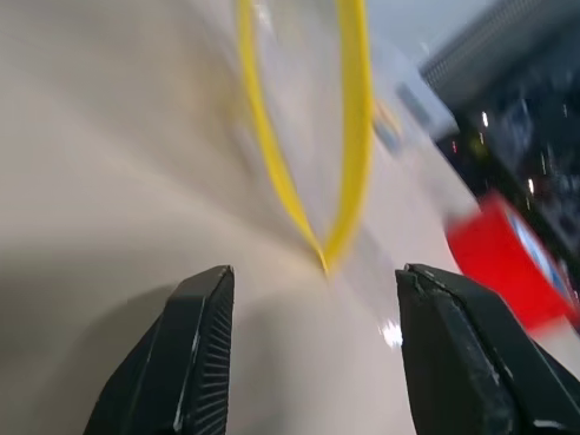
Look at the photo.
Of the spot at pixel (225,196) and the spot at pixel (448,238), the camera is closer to the spot at pixel (225,196).
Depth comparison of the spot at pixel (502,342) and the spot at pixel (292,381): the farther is the spot at pixel (292,381).
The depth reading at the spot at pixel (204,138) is 6.7 in.
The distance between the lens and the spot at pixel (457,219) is 17.1 in.
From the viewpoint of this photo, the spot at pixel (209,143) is 6.6 in away.
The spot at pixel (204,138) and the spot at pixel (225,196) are 1.1 in apart.
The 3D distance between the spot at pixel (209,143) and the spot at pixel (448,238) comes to 9.8 in.
